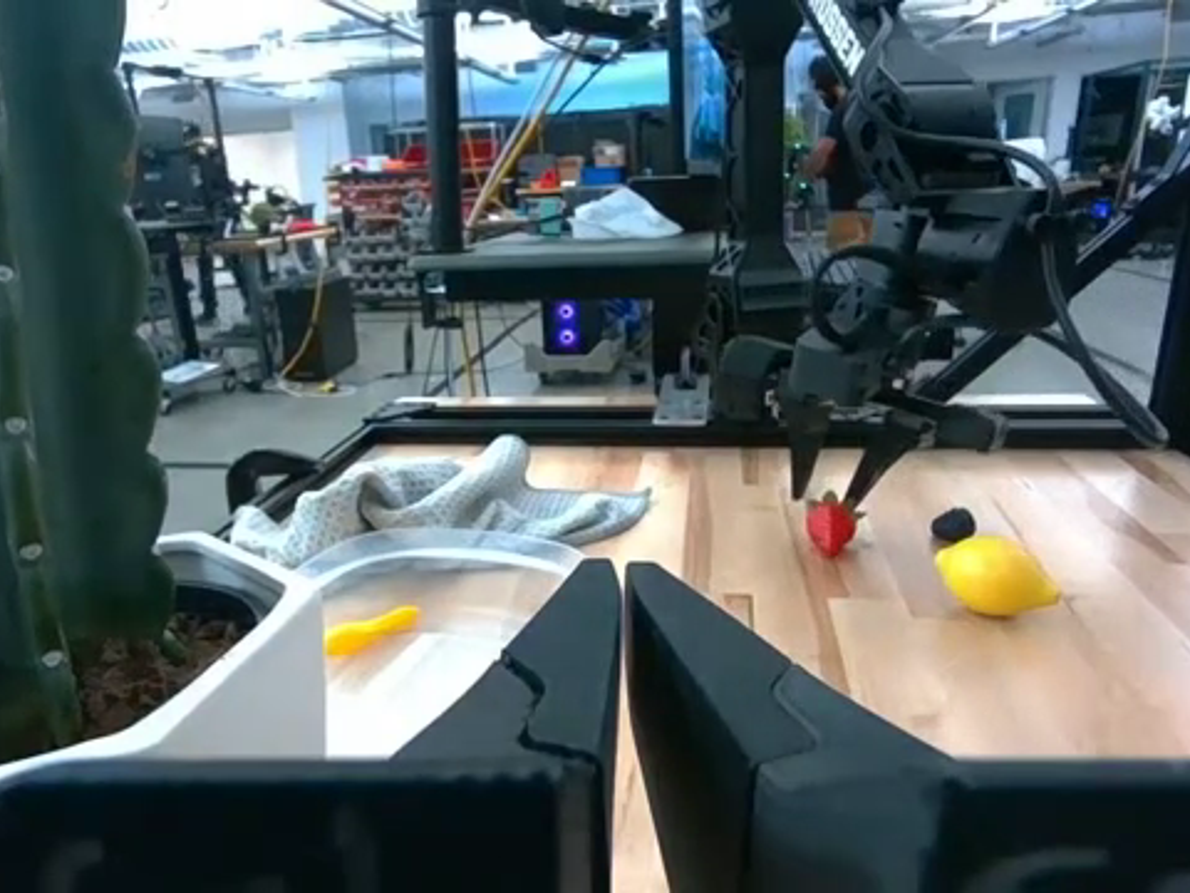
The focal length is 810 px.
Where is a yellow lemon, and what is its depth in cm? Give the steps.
Location: (995, 574)
Edges: (980, 536), (1013, 616)
Size in pixels = √((1013 − 980)² + (616 − 536)²) = 87 px
Real size ≈ 5.0 cm
Depth = focal length × real size ÷ size in pixels = 810 × 5.0 ÷ 87 = 46.6 cm
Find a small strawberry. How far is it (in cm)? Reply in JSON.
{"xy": [829, 517], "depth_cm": 56.7}
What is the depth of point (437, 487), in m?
0.627
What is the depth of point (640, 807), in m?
0.316
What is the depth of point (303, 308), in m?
4.880
